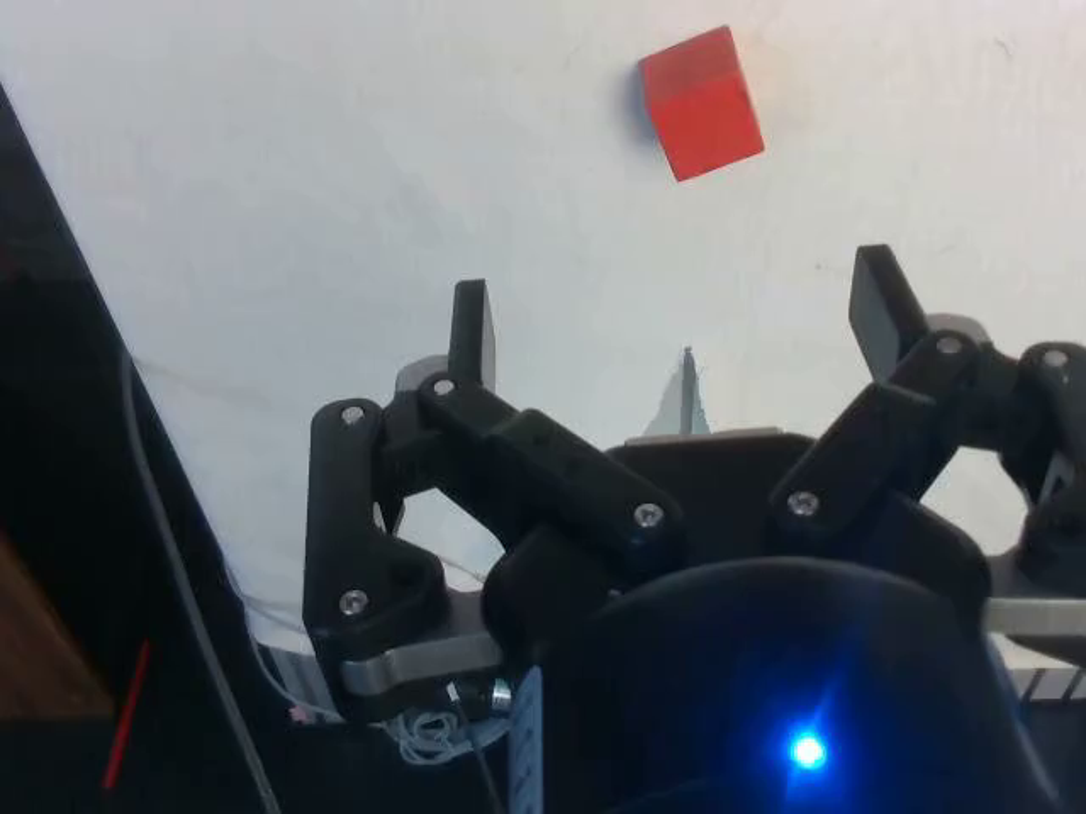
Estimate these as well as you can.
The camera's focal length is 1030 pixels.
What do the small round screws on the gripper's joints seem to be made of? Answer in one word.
Metal
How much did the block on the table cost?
Can't tell from the photo.
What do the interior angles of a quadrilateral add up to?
360 degrees
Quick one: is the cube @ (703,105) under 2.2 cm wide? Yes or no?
no
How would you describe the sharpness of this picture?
The picture is somewhat soft and hazy, with little fine detail.
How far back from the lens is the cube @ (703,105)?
51.4 cm
